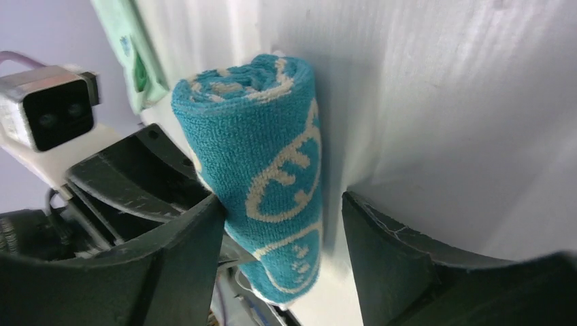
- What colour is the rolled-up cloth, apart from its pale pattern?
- Teal blue
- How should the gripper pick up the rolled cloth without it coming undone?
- Squeeze it gently but firmly around the middle so that the layers stay together.
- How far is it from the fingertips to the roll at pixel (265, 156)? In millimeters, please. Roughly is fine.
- About 40 mm.
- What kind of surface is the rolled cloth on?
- It is on a smooth, pale surface.
